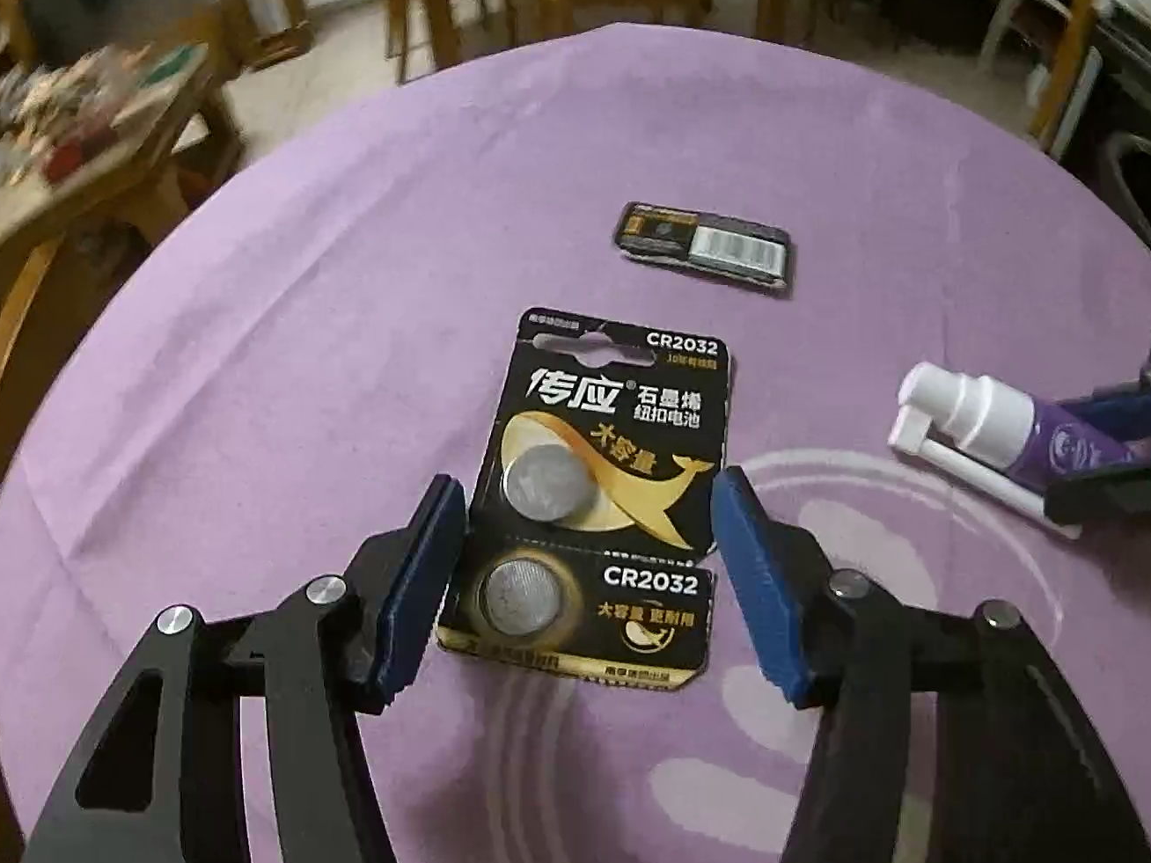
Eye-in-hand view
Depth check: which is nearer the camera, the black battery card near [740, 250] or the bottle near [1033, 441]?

The bottle

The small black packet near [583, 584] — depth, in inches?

Approximately 4.4 in

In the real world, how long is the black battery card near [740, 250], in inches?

Approximately 2.3 in

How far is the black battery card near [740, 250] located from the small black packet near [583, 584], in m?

Approximately 0.114 m

